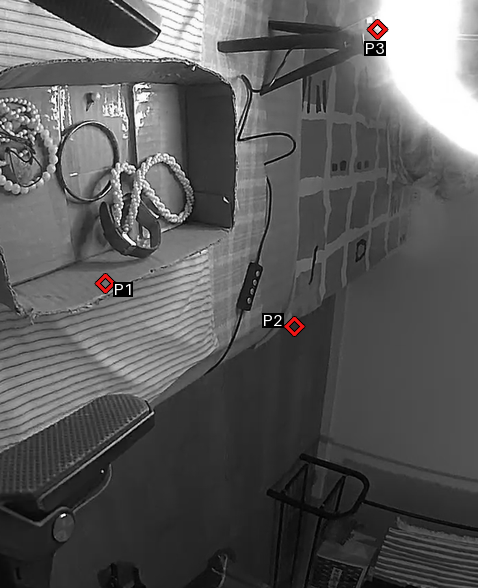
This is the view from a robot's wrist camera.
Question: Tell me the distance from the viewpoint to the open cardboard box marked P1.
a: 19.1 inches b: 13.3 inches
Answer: b

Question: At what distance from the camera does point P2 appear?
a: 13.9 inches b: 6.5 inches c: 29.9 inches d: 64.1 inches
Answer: d

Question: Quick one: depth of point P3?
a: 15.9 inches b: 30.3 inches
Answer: a

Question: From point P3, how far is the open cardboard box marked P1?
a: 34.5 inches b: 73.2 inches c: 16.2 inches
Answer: c

